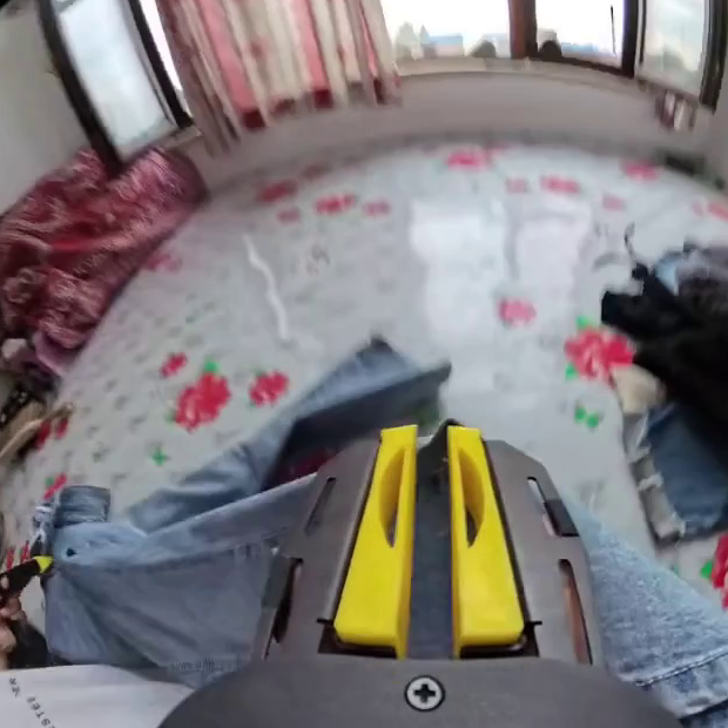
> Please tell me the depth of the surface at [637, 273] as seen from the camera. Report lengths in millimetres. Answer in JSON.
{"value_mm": 587}
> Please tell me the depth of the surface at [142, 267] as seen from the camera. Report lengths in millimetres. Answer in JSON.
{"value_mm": 1322}
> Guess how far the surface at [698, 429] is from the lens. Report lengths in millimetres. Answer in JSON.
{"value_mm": 328}
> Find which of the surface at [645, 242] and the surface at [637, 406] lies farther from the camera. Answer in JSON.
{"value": "surface at [645, 242]"}
